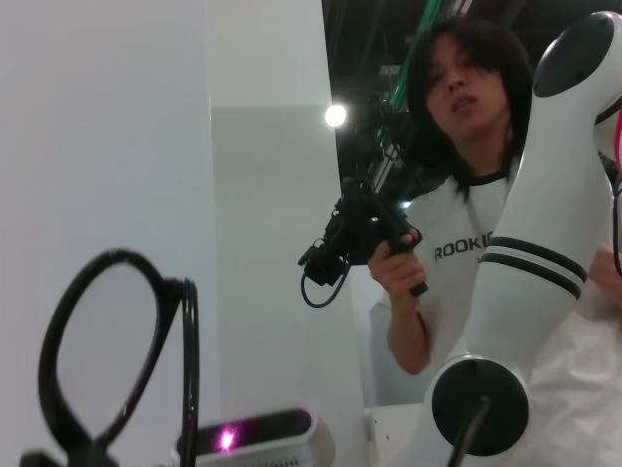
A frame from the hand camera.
Operator: Ranking pixel <370, 431> and pixel <78, 53> by distance from the camera, which comes out farther?
Robot: pixel <370, 431>
Operator: What's the length of the vector from pixel <370, 431> to the person at <461, 193>? I need it in metres. Just the number.
Robot: 0.97
Operator: The person at <461, 193> is how far from the camera? I need it in metres. Just the number.
Robot: 0.96
Operator: Does the gap between the lens and pixel <325, 67> exceed 3 m?
Robot: no
